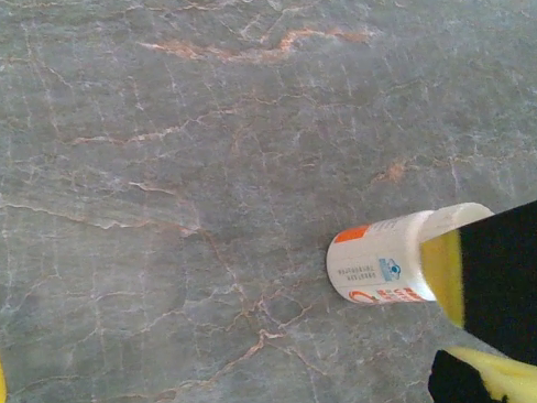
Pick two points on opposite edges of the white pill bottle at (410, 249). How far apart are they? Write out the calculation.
Actual size ≈ 4.2 cm
Endpoints: (404, 215), (421, 301)
Apparent size = √((421 − 404)² + (301 − 215)²) = 88 px
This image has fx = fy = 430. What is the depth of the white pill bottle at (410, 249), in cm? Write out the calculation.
Distance = focal length × actual size / apparent size = 430 × 4.2 / 88 = 20.5 cm
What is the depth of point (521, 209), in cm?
12.9
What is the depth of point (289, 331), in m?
0.234
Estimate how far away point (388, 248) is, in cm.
20.9
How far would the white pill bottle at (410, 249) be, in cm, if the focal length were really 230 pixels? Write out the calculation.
Distance = focal length × actual size / apparent size = 230 × 4.2 / 88 = 11.0 cm
